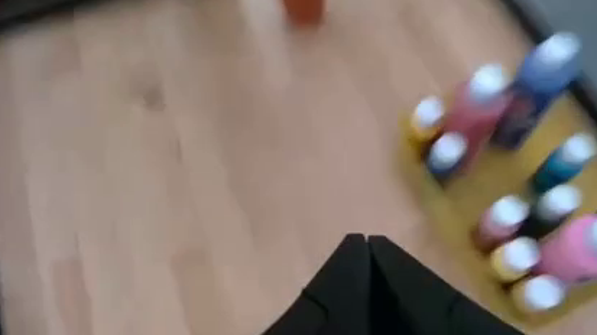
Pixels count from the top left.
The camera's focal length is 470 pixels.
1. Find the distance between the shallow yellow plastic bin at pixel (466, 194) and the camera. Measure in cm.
53 centimetres
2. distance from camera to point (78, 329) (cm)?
51 centimetres
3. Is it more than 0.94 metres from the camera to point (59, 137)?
no
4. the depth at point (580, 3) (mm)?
1675 millimetres
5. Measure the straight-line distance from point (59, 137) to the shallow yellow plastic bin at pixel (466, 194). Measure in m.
0.51 metres
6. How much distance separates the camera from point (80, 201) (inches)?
22 inches
